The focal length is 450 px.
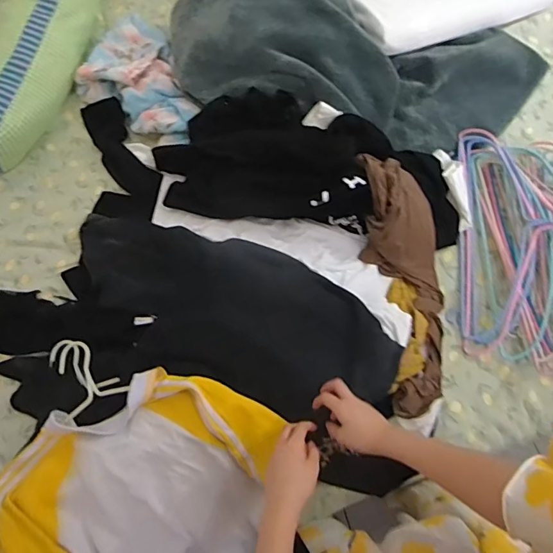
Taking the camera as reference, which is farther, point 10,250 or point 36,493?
point 10,250

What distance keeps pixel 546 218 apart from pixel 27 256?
1.08m

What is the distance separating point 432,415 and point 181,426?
436mm

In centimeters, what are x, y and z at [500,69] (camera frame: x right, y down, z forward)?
(52.6, -48.6, 106.5)

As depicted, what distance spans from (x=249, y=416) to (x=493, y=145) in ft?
2.49

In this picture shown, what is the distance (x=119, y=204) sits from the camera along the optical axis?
38.59 inches

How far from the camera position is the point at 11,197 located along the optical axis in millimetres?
996

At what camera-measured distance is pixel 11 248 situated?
0.96 metres

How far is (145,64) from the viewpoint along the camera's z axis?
980 millimetres

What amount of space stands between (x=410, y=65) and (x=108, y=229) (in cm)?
75.9

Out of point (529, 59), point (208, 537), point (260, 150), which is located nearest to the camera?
point (208, 537)

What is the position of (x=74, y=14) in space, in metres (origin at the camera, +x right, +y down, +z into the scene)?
(-0.461, -0.599, 1.036)

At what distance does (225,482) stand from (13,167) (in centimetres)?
80.1

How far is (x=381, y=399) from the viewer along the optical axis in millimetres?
755

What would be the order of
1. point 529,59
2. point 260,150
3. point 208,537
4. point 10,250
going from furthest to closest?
point 529,59
point 10,250
point 260,150
point 208,537

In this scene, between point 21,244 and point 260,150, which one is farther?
point 21,244

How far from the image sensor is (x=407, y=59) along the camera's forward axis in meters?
1.02

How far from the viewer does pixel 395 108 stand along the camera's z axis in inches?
39.79

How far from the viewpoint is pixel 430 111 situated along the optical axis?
3.413 ft

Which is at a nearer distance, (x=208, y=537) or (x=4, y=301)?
(x=208, y=537)

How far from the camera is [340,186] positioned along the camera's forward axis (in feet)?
2.88

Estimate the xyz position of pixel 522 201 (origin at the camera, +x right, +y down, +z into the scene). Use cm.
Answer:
(51.3, -15.7, 94.5)

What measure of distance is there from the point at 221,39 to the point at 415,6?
56.4 cm
